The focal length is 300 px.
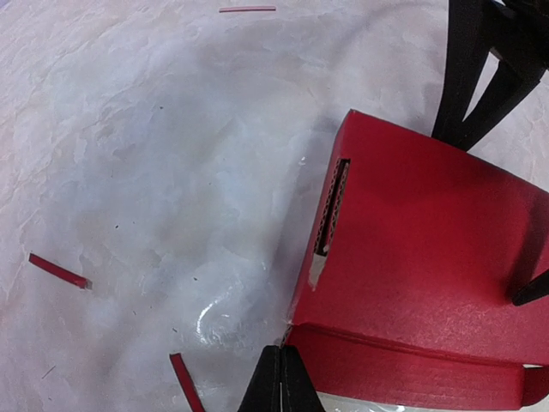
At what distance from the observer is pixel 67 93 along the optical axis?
0.14 m

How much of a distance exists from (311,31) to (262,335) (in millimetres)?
160

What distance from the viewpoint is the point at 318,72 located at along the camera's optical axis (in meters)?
0.15

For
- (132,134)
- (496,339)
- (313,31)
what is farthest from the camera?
(313,31)

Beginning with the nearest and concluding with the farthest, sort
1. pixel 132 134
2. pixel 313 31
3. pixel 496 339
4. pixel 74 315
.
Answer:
pixel 496 339 → pixel 74 315 → pixel 132 134 → pixel 313 31

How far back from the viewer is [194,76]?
5.63 inches

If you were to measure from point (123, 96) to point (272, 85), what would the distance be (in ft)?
0.26

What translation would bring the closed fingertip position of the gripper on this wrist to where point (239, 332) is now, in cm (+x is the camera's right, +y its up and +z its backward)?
(-1.5, 0.3, -1.3)

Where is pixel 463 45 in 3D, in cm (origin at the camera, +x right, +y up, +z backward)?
(6.9, 5.8, -8.5)

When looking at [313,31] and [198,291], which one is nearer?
[198,291]

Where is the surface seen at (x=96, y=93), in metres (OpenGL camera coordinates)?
(-0.099, 0.062, -0.140)

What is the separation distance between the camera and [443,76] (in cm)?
15.0

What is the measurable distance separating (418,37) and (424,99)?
0.184ft

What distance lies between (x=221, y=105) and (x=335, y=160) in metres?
0.07

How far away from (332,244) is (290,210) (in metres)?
0.03

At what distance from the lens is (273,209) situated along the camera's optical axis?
0.402ft

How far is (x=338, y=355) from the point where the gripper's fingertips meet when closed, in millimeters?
22

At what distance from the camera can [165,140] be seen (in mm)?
131

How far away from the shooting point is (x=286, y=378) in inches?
2.87

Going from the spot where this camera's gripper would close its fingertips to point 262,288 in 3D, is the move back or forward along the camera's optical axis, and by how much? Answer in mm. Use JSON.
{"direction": "forward", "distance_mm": 18}

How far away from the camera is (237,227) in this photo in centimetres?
12.0

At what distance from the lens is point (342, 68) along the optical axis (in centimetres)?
14.8

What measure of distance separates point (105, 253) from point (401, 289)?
0.12 metres

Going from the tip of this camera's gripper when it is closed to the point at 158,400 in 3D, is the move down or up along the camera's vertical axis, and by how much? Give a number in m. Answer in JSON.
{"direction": "down", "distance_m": 0.026}

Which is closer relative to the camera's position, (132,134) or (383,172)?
(383,172)

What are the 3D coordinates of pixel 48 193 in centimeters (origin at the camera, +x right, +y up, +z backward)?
(-11.3, 0.7, -12.2)
